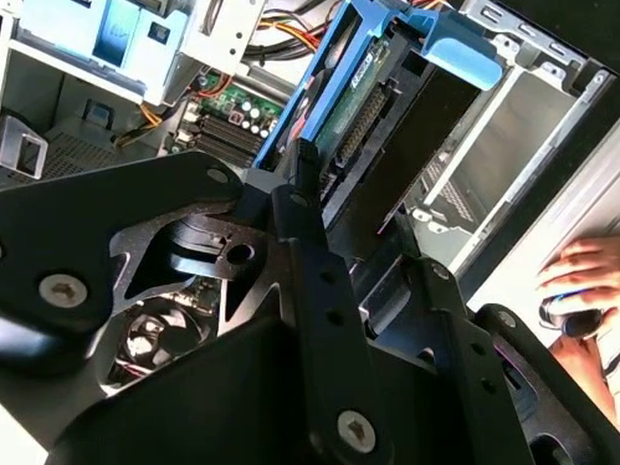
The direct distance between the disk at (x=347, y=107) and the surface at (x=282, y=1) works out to 12 inches.
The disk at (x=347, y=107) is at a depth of 6 inches.
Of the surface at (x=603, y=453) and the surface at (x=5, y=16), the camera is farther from the surface at (x=5, y=16).
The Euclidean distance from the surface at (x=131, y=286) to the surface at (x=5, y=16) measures 10 inches.
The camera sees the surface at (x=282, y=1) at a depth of 16 inches.
